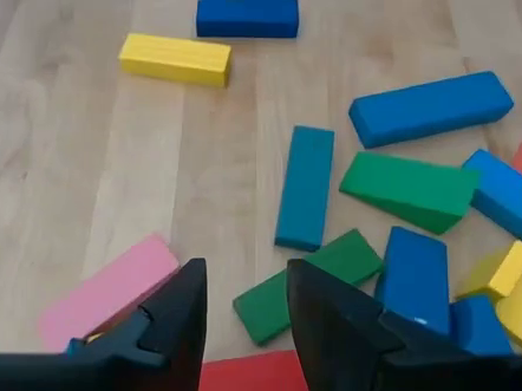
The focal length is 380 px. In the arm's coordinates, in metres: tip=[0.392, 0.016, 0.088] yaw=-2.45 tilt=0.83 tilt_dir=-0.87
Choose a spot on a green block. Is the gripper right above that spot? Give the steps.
Green block: at (266, 310)
Spot straight below the gripper: (234, 339)
Error right in the image ≈ 0.015 m
Error up in the image ≈ 0.011 m
Image right, in the arm's axes = (cos(yaw), sin(yaw)) = (cos(-2.45), sin(-2.45)) = (-0.770, -0.638)
Image up, in the arm's axes = (-sin(yaw), cos(yaw)) = (0.638, -0.770)
Move = error right · image right + error up · image up = 0.015 · (-0.770, -0.638) + 0.011 · (0.638, -0.770) = (-0.005, -0.018) m
New position = tip + move = (0.392, 0.016) + (-0.005, -0.018) = (0.387, -0.002) m
Distance to move = √((-0.005)² + (-0.018)²) = 0.019 m
Lined up (within 0.02 m)? 0.019 < 0.02, so yes
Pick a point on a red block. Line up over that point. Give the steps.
Red block: at (255, 390)
Spot straight below the gripper: (234, 339)
Error right in the image ≈ 0.008 m
Error up in the image ≈ -0.025 m
Image right, in the arm's axes = (cos(yaw), sin(yaw)) = (cos(-2.45), sin(-2.45)) = (-0.770, -0.638)
Image up, in the arm's axes = (-sin(yaw), cos(yaw)) = (0.638, -0.770)
Move = error right · image right + error up · image up = 0.008 · (-0.770, -0.638) + (-0.025) · (0.638, -0.770) = (-0.022, 0.014) m
New position = tip + move = (0.392, 0.016) + (-0.022, 0.014) = (0.370, 0.030) m
Distance to move = √((-0.022)² + 0.014²) = 0.026 m
Lined up already (within 0.02 m)? 0.026 ≥ 0.02, so no
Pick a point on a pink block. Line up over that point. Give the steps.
Pink block: at (106, 294)
Spot straight below the gripper: (234, 339)
Error right in the image ≈ -0.062 m
Error up in the image ≈ 0.019 m
Image right, in the arm's axes = (cos(yaw), sin(yaw)) = (cos(-2.45), sin(-2.45)) = (-0.770, -0.638)
Image up, in the arm's axes = (-sin(yaw), cos(yaw)) = (0.638, -0.770)
Move = error right · image right + error up · image up = -0.062 · (-0.770, -0.638) + 0.019 · (0.638, -0.770) = (0.060, 0.025) m
New position = tip + move = (0.392, 0.016) + (0.060, 0.025) = (0.452, 0.041) m
Distance to move = √(0.060² + 0.025²) = 0.065 m
Lined up already (within 0.02 m)? 0.065 ≥ 0.02, so no
